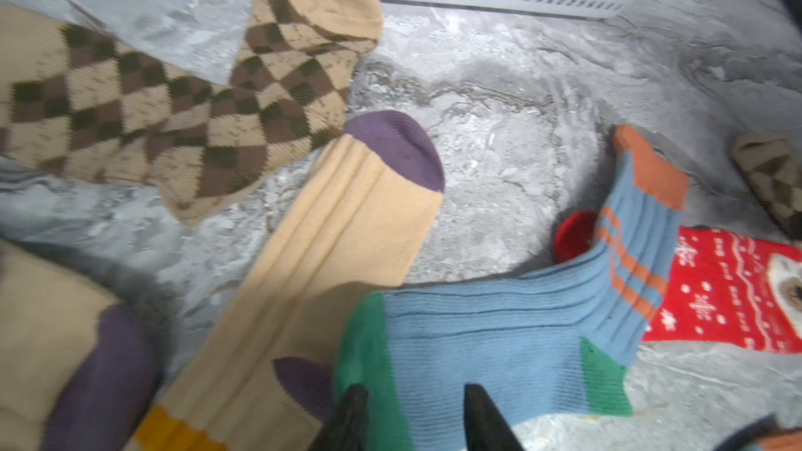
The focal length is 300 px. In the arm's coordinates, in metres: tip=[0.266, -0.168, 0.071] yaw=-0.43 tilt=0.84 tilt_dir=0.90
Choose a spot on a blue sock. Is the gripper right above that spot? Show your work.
Blue sock: pixel (495, 332)
Going straight down, the gripper lands at: (393, 388)
Offset right in the image ≈ 0.054 m
Offset up in the image ≈ 0.024 m
Image right, in the arm's axes = (cos(yaw), sin(yaw)) = (cos(-0.43), sin(-0.43)) = (0.909, -0.417)
Image up, in the arm's axes = (-sin(yaw), cos(yaw)) = (0.417, 0.909)
Move = offset right × image right + offset up × image up = 0.054 × (0.909, -0.417) + 0.024 × (0.417, 0.909) = (0.059, -0.001) m
New position = tip + move = (0.266, -0.168) + (0.059, -0.001) = (0.325, -0.169) m
Length of the move = √(0.059² + (-0.001)²) = 0.059 m
Lined up (within 0.02 m)? 0.059 ≥ 0.02, so no
